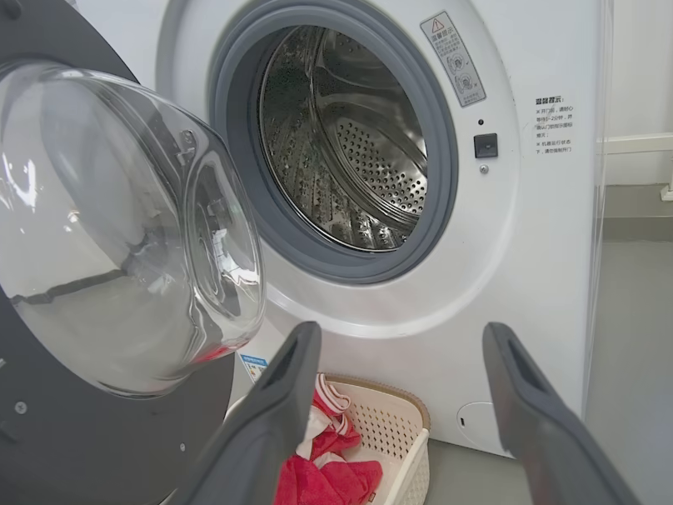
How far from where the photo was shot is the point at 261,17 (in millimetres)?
428

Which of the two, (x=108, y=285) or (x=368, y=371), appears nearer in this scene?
(x=108, y=285)

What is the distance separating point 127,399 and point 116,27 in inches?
17.57

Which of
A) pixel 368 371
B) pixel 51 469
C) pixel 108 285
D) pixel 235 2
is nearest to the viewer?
pixel 51 469

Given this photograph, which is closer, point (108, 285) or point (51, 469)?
point (51, 469)

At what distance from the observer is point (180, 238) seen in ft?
1.09

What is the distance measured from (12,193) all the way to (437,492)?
1.791 feet

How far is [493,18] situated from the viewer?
307 mm

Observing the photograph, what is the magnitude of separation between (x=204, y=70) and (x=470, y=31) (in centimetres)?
31.2

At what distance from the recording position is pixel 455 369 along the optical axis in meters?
0.49

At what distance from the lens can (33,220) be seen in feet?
0.82

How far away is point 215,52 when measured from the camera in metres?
0.48

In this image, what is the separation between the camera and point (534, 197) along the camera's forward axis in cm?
34.6

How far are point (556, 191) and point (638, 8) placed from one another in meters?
0.82

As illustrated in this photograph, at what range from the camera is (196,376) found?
0.38 m

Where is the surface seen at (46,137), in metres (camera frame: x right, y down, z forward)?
(-0.173, -0.068, 0.264)

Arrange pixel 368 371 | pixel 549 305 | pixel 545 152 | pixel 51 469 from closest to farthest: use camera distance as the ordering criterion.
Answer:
pixel 51 469 < pixel 545 152 < pixel 549 305 < pixel 368 371

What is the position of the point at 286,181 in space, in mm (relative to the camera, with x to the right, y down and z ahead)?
(-72, -103, 612)

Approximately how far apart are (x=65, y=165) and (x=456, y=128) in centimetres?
30.2

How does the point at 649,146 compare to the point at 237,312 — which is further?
the point at 649,146

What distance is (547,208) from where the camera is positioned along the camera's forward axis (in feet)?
1.13

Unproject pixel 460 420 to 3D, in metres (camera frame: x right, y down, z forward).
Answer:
(0.163, 0.224, 0.519)

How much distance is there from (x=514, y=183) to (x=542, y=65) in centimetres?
10.3
